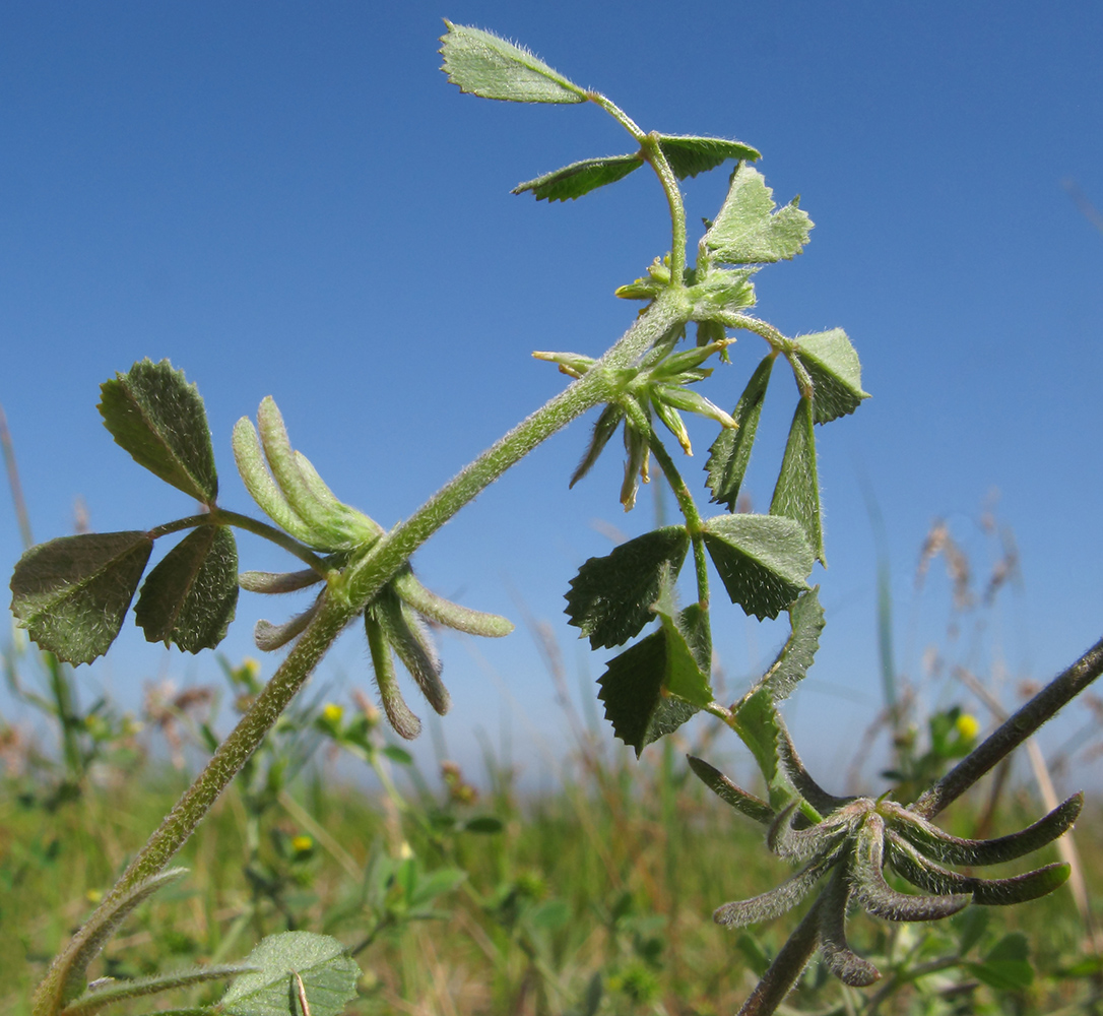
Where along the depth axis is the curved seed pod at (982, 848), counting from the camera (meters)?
0.065 meters.

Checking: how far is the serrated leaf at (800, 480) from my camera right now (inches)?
3.3 inches.

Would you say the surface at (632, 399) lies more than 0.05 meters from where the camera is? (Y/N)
Y.

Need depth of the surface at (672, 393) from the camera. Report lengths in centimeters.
7.4 centimeters.

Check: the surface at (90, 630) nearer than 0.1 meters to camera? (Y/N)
Y.

